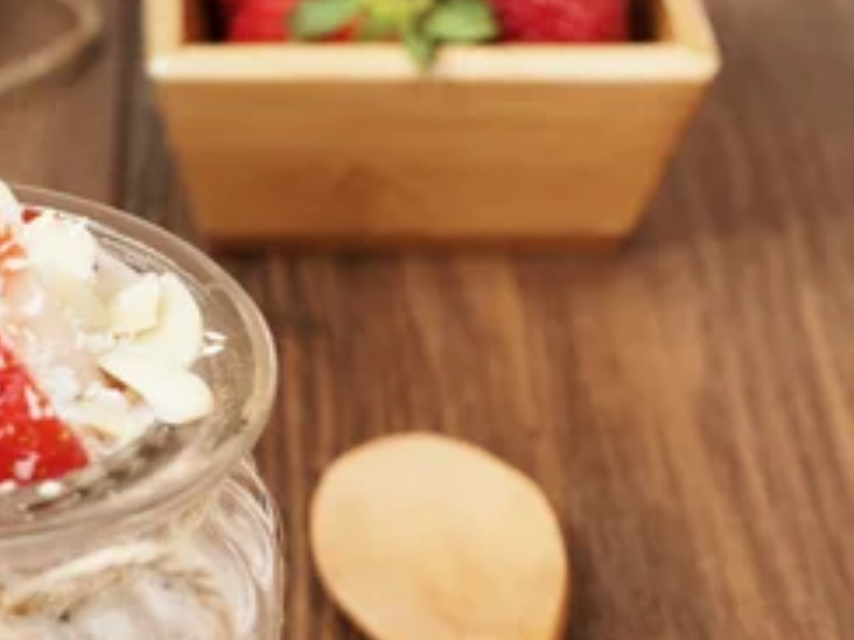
The wooden box seen at 404,113 appears at a camera distance of 62 centimetres.
